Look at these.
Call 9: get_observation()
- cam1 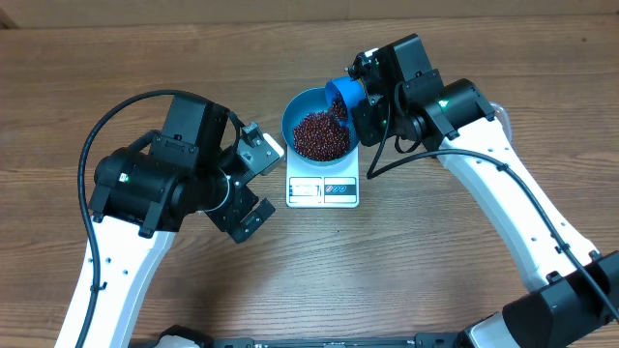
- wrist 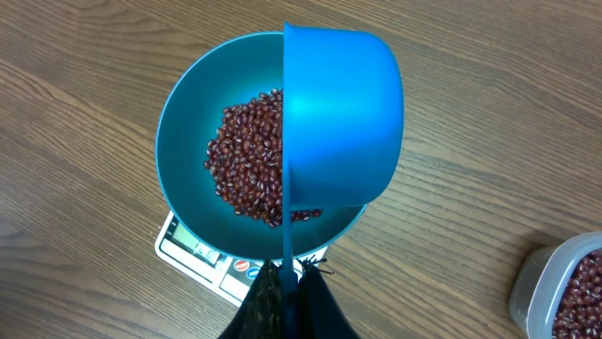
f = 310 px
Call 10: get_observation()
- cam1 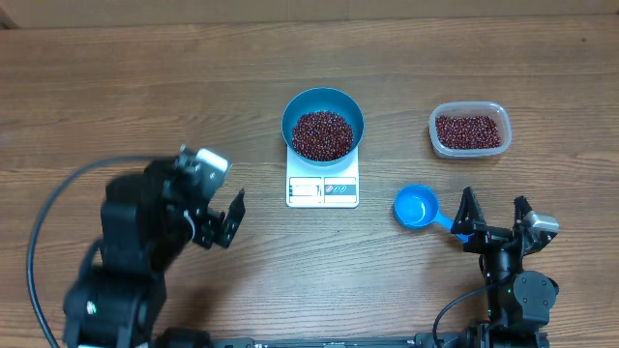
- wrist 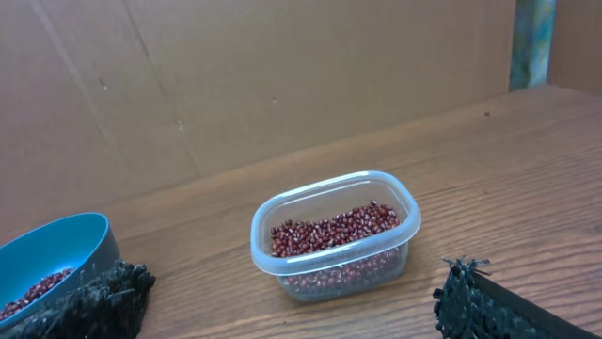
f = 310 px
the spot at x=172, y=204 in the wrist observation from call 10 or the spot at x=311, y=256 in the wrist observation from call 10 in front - The spot at x=311, y=256 in the wrist observation from call 10.
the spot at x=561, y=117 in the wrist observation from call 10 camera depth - 48.4 cm.
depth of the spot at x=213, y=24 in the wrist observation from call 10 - 52.3 cm.
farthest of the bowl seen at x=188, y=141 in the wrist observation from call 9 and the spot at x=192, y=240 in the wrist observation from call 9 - The spot at x=192, y=240 in the wrist observation from call 9.
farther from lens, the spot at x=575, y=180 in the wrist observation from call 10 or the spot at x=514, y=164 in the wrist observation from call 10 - The spot at x=514, y=164 in the wrist observation from call 10.
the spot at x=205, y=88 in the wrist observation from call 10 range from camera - 56.8 cm.
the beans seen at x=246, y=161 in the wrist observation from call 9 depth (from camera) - 26.9 cm.
